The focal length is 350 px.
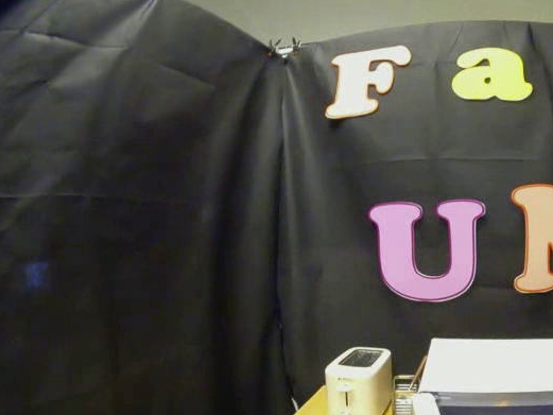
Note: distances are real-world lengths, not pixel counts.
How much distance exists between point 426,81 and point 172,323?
3.259ft

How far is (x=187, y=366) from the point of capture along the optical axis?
27.28 inches

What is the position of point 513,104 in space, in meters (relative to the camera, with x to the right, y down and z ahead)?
(0.612, -0.374, 0.751)

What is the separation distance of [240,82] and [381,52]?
0.46 metres

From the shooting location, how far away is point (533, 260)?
647 millimetres

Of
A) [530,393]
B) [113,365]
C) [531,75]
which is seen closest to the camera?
[530,393]

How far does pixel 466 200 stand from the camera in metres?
0.78

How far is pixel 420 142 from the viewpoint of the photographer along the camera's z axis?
2.860 ft

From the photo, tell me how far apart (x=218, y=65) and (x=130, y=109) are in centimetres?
36.4

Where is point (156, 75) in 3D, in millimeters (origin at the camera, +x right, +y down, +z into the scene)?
(-335, -395, 788)

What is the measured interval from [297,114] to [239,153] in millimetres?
251

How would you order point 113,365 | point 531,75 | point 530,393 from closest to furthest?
point 530,393, point 113,365, point 531,75

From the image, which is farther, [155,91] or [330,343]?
[330,343]

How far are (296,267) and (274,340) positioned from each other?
264 millimetres

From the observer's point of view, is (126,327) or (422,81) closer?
(126,327)

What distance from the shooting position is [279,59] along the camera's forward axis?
1188 millimetres

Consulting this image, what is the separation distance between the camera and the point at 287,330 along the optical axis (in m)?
0.99

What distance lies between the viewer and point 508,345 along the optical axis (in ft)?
1.51

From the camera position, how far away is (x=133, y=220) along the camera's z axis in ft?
2.29

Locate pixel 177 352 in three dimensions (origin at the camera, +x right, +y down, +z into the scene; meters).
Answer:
(-0.245, 0.346, 0.686)

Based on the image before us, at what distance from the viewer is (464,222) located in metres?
0.77

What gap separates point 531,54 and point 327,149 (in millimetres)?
730

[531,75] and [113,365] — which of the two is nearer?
[113,365]
